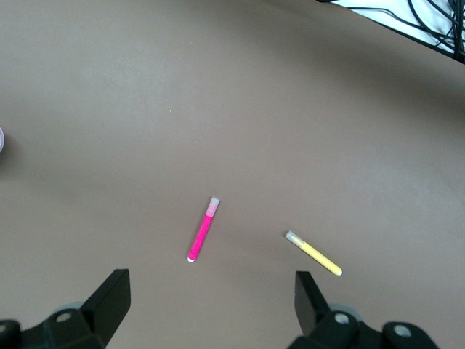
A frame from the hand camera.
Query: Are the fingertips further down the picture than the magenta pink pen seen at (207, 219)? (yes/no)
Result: Yes.
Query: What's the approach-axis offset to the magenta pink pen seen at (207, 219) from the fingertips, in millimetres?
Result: 373 mm from the fingertips.
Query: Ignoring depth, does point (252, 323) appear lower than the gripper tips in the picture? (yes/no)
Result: Yes.
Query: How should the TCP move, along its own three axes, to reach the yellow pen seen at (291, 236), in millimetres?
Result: The TCP reaches the yellow pen seen at (291, 236) after a tool-frame translation of 126 mm right, 103 mm down and 373 mm forward.
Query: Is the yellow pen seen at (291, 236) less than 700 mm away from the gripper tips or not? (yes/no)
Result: Yes
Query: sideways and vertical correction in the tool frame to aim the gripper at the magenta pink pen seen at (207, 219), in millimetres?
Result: The gripper should go 37 mm left and 69 mm down.
